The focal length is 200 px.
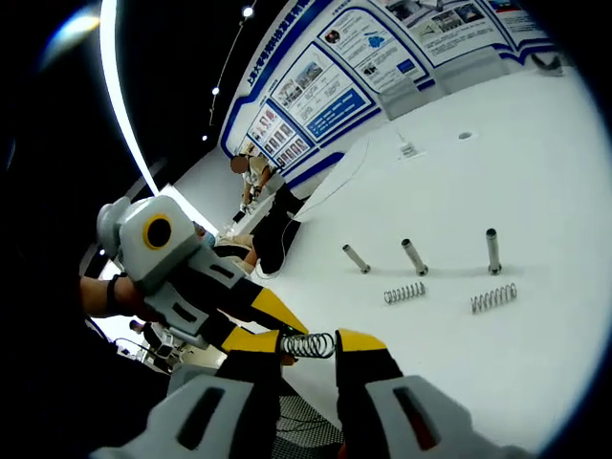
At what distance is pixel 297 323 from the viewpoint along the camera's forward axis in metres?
0.132

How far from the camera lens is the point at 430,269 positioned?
0.221 m

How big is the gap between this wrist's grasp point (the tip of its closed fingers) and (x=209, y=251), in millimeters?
121

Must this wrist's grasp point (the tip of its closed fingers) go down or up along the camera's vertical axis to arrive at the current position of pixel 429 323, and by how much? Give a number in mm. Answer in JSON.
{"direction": "down", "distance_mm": 31}

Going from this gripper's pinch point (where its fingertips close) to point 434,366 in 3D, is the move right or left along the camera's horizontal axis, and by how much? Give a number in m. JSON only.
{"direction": "right", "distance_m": 0.114}

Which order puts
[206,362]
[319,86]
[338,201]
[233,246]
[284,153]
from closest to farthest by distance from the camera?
[338,201] → [233,246] → [319,86] → [206,362] → [284,153]

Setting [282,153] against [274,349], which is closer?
[274,349]

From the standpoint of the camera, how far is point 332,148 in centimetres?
276.5

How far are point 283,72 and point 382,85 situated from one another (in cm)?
131.7

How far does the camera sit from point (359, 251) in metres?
0.367

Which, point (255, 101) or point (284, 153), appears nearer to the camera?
point (255, 101)

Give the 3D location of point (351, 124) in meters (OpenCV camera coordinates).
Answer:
(0.531, -1.436, 2.260)

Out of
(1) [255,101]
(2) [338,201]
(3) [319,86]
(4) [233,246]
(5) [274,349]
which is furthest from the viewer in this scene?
(1) [255,101]

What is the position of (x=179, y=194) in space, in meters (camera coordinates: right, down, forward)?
(-2.990, -0.966, 3.842)

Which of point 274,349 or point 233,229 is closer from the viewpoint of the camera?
point 274,349

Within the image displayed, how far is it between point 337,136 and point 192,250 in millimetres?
2802

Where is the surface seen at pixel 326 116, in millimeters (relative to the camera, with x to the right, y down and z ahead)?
(222, -1609, 2338)

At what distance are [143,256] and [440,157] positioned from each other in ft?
1.742

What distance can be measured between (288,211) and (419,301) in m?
2.429

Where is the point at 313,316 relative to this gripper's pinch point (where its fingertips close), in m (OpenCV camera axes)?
(0.001, 0.074, 0.200)

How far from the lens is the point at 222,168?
14.479 feet

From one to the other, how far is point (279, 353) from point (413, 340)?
0.536 ft

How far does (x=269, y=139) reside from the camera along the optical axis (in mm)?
3279

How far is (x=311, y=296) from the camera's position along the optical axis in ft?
1.214

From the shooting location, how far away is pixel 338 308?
29.5 centimetres

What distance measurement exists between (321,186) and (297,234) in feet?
1.065

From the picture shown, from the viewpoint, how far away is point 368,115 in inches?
79.35
